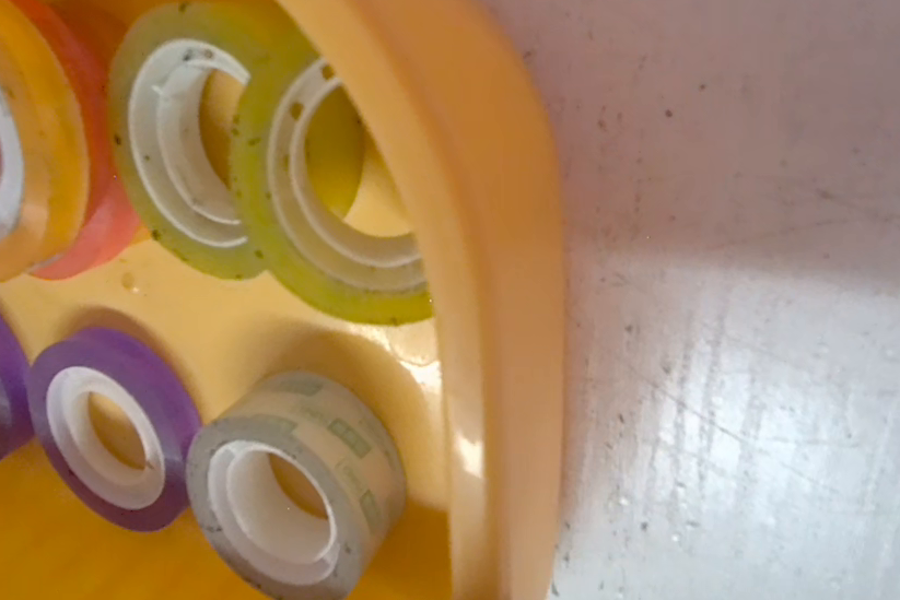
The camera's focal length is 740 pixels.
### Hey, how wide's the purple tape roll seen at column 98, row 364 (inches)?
1.9 in.

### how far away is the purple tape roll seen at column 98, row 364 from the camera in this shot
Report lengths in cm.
17.4 cm.

